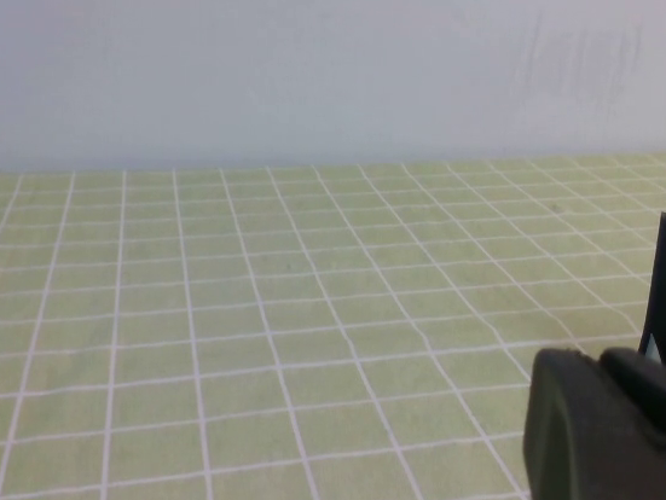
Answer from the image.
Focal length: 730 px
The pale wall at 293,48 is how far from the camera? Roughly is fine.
From where the picture was taken, the pale wall at 293,48 is about 77 centimeters away.
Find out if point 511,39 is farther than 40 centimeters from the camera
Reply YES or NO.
YES
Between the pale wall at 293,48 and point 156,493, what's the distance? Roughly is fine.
The direct distance between the pale wall at 293,48 and point 156,493 works out to 53 centimeters.
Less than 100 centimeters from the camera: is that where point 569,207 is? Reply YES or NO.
YES
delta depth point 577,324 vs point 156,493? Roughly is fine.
From the camera, point 577,324 is more distant than point 156,493 by 17 centimeters.
